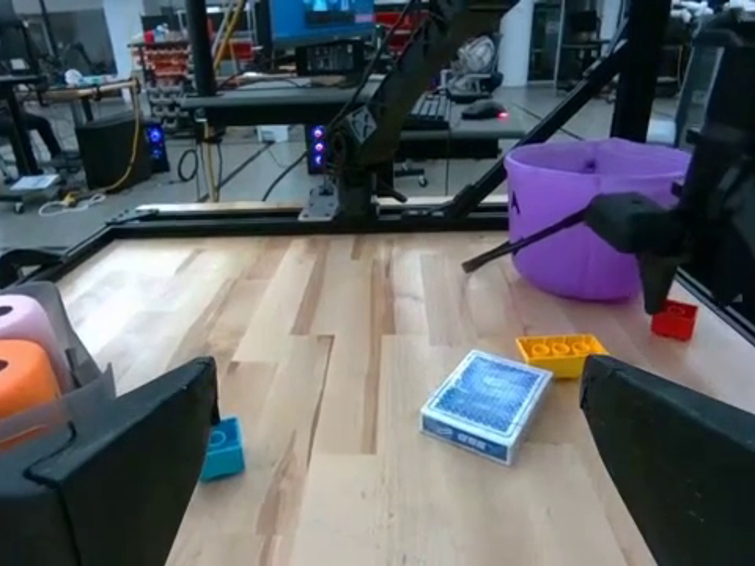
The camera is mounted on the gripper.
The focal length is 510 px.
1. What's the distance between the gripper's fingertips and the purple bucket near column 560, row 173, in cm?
40.9
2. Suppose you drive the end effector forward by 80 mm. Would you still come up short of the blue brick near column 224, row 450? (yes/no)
yes
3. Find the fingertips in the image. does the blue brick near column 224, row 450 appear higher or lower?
lower
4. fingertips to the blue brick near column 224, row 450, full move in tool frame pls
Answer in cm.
left: 9.4, then down: 15.0, then forward: 16.9
